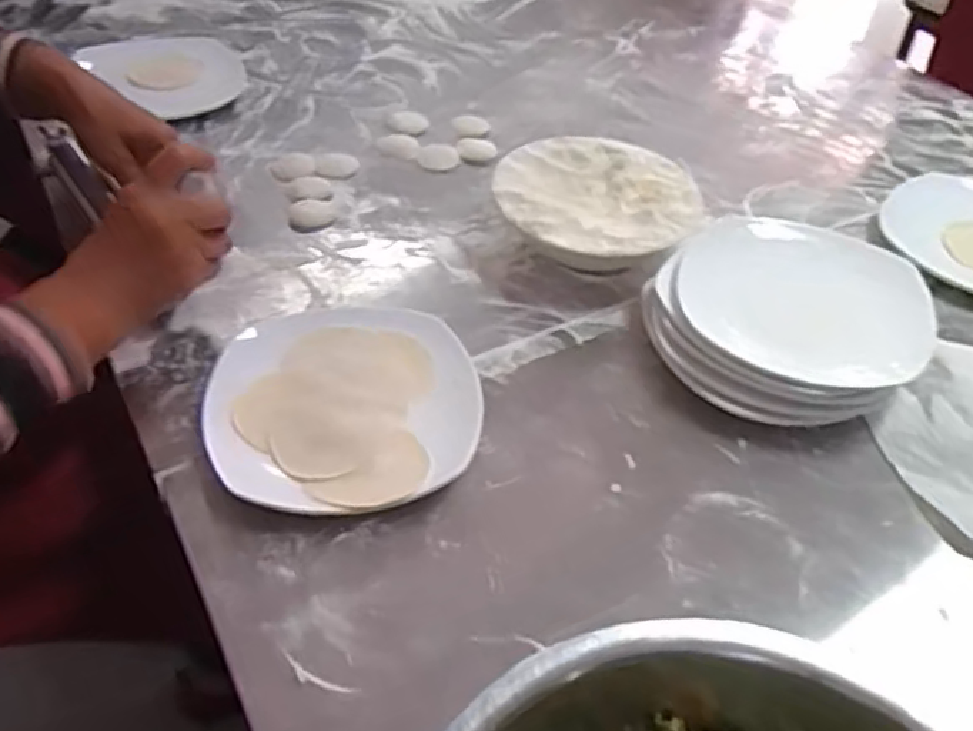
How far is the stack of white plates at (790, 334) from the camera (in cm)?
62.1
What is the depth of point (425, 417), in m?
0.57
